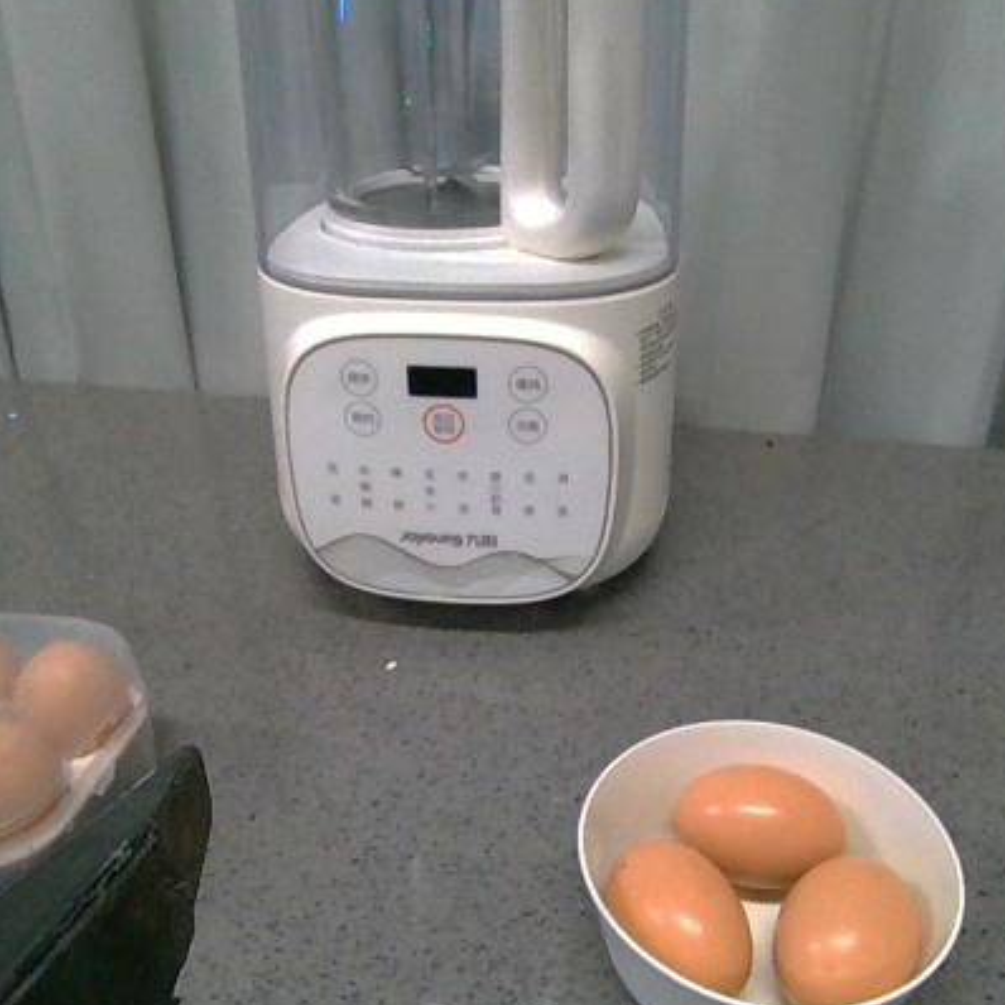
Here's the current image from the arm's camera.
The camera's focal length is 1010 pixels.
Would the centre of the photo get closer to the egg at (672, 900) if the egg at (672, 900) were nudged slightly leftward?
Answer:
yes
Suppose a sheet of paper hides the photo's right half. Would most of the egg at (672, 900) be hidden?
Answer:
yes
